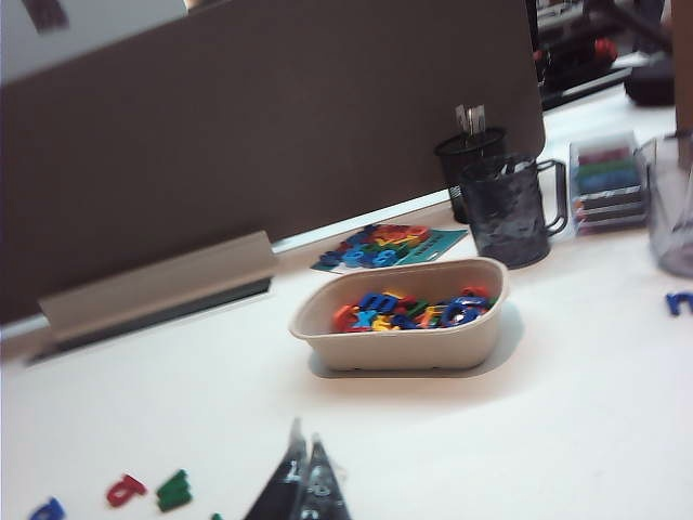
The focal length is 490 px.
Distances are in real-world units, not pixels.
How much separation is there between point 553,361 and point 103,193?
0.64 metres

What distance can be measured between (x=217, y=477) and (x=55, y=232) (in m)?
0.54

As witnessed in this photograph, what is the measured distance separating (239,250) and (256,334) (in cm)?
19.9

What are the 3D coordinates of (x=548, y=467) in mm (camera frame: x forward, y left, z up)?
(282, -111, -119)

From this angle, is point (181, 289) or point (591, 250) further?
point (181, 289)

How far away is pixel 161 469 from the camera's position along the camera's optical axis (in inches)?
15.38

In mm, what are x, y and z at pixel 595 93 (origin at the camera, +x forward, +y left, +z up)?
(1061, -519, 353)

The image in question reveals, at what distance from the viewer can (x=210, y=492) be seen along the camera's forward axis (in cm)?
35.1

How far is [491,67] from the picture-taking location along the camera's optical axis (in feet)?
2.14

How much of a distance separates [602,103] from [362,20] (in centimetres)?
58.6

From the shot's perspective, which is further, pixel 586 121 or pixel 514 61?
pixel 586 121

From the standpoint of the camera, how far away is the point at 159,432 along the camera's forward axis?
436 mm

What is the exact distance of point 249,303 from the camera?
62.5 cm

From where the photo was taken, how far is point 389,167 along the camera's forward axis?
0.71 m

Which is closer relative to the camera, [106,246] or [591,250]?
[591,250]

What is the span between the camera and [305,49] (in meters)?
0.64

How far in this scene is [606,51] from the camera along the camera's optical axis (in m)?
1.10
